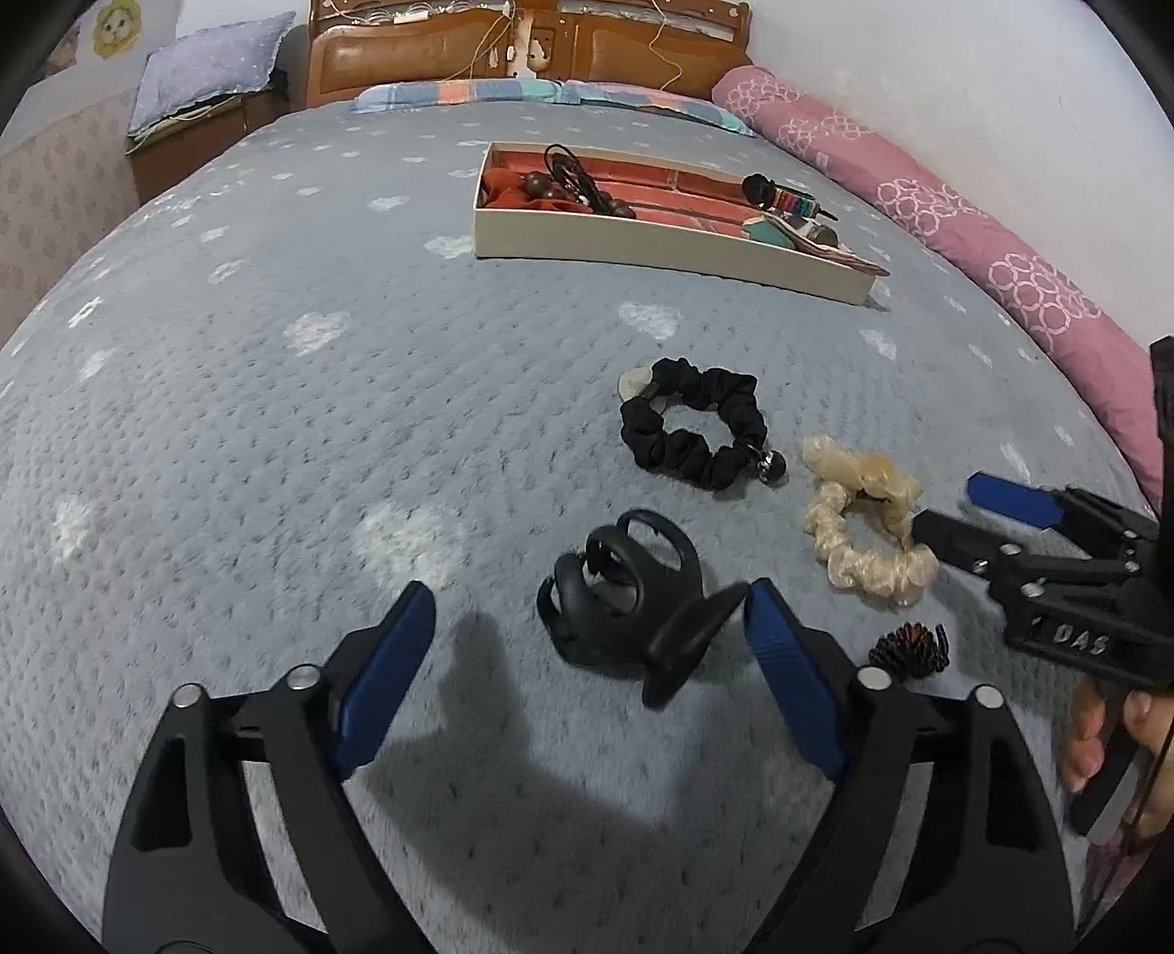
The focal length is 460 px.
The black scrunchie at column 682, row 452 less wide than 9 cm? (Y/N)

Y

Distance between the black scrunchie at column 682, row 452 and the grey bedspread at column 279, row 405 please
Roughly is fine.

18 cm

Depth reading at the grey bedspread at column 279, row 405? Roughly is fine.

17 cm

